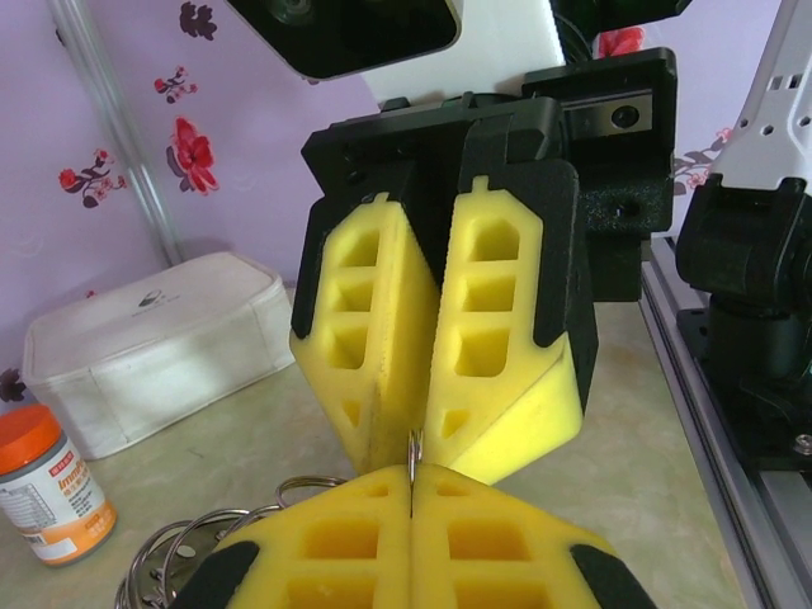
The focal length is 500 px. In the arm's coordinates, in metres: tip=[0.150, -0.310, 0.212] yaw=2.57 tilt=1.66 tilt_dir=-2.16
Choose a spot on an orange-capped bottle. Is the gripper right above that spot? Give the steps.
Orange-capped bottle: at (45, 489)
Spot straight below the gripper: (411, 459)
Error right in the picture ≈ -0.281 m
Error up in the picture ≈ 0.174 m (measured parallel to the ground, though from here the point appears below the landing spot)
Picture right, in the arm's axes = (cos(yaw), sin(yaw)) = (cos(2.57), sin(2.57)) = (-0.841, 0.541)
Picture up, in the arm's axes = (-sin(yaw), cos(yaw)) = (-0.541, -0.841)
Move = error right · picture right + error up · picture up = -0.281 · (-0.841, 0.541) + 0.174 · (-0.541, -0.841) = (0.142, -0.298) m
Target = tip + move = (0.150, -0.310) + (0.142, -0.298) = (0.292, -0.608) m
Length of the move = √(0.142² + (-0.298)²) = 0.330 m
Lined up (within 0.02 m)? 0.330 ≥ 0.02, so no
